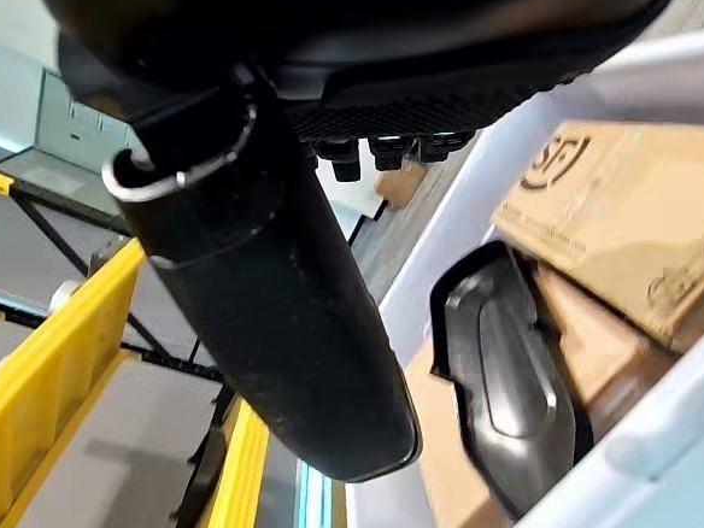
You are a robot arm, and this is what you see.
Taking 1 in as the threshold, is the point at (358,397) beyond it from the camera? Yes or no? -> Yes.
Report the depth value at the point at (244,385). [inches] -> Estimated at 2.6 in.
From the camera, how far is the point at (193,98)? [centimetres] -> It's roughly 4.7 cm from the lens.
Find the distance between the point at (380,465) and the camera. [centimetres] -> Looks like 8.9 cm.
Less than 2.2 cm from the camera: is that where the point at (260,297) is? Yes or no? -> No.
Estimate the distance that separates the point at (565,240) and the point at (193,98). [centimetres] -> 32.7 cm or so.
